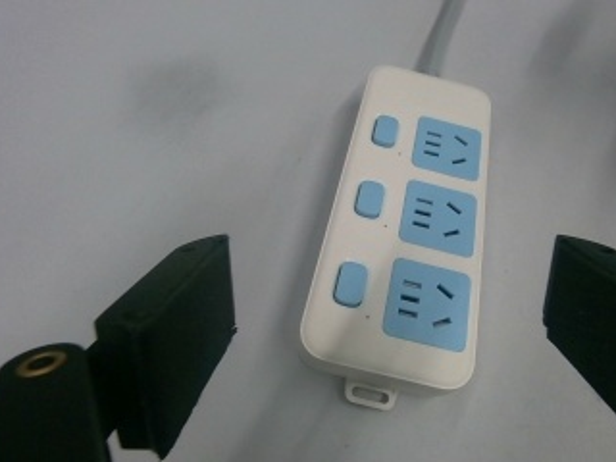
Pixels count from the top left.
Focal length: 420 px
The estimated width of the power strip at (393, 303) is 6.8 cm.
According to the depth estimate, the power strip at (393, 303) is 17.2 cm from the camera.
